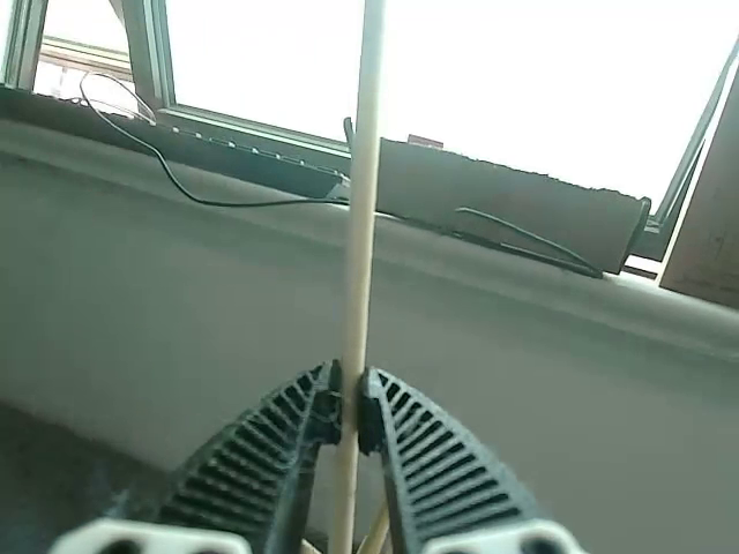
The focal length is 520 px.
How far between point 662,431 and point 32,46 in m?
0.762

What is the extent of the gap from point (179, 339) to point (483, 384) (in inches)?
10.41

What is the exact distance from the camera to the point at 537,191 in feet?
1.074

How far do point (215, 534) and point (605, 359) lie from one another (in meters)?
0.339

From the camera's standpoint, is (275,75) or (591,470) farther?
(275,75)

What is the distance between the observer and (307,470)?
9.6cm

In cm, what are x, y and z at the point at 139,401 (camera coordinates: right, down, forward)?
(-22.3, 11.3, 47.8)

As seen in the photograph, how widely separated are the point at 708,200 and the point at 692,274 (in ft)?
0.171

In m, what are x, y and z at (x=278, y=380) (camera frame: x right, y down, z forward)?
(-0.088, 0.086, 0.438)

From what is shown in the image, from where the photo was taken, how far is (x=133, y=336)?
0.471 metres

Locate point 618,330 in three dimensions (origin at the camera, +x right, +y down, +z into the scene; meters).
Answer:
(0.160, 0.036, 0.355)

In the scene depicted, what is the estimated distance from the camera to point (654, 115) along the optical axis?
57.0 centimetres

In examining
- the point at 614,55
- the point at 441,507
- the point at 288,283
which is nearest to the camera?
the point at 441,507

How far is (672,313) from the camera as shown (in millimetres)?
322

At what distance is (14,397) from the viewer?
1.696 feet

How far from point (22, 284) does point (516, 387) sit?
462 mm

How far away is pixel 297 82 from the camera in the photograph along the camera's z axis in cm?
71.8

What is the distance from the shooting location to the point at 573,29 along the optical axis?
558 millimetres

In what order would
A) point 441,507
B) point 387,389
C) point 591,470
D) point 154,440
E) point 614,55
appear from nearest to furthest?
1. point 441,507
2. point 387,389
3. point 591,470
4. point 154,440
5. point 614,55

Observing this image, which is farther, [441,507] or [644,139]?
[644,139]

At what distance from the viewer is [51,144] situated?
1.364 ft

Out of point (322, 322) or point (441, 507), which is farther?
point (322, 322)

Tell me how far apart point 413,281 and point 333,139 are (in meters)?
0.400
